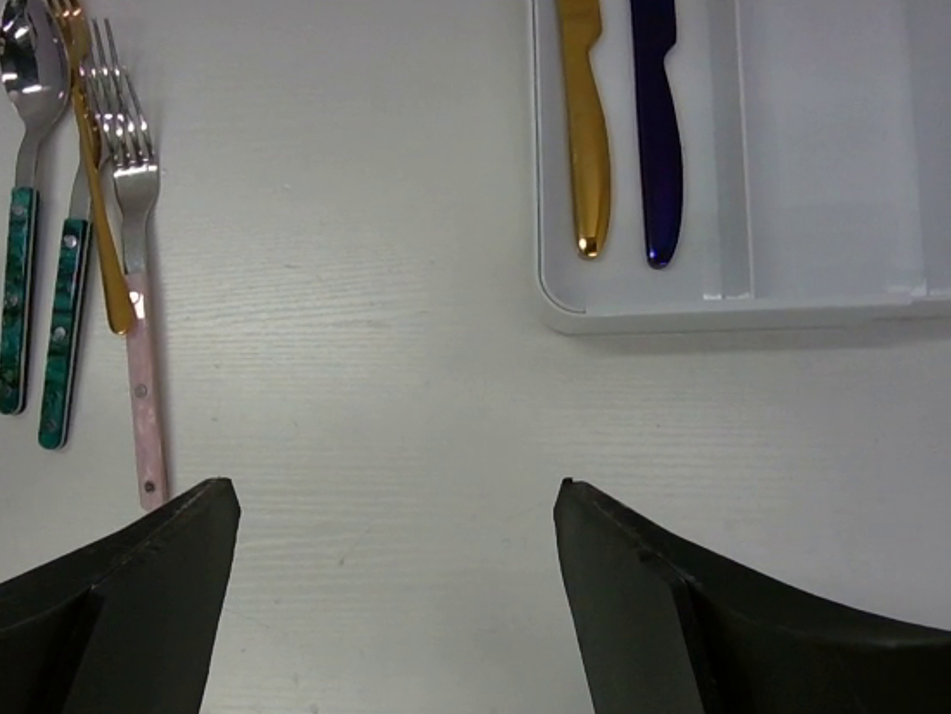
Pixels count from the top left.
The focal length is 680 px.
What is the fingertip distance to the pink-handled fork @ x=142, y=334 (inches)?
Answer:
8.7 inches from the fingertips.
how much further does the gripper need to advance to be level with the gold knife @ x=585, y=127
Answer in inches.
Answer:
Estimated 8.0 inches.
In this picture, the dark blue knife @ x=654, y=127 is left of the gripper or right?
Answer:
Easy: right.
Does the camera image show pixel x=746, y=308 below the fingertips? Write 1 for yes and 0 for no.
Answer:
0.
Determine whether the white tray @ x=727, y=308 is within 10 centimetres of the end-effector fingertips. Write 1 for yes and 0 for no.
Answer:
0
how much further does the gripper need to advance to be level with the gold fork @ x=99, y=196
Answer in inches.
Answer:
Approx. 8.5 inches.
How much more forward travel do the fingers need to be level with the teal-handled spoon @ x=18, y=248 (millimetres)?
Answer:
Looks like 197 millimetres.
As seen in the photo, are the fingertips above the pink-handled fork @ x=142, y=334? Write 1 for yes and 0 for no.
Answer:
0.
